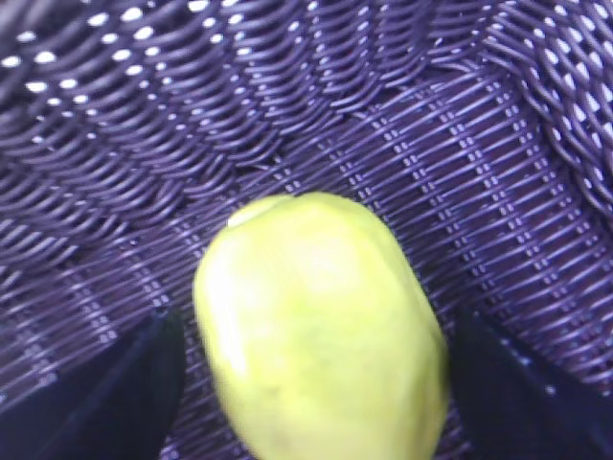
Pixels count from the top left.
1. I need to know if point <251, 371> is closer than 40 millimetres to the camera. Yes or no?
No.
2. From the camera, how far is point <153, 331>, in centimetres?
Around 10.1 centimetres.
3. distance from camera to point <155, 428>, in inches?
It's 4.0 inches away.
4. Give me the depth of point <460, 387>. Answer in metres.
Point <460, 387> sits about 0.112 metres away.
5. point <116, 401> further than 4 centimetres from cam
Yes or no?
Yes.
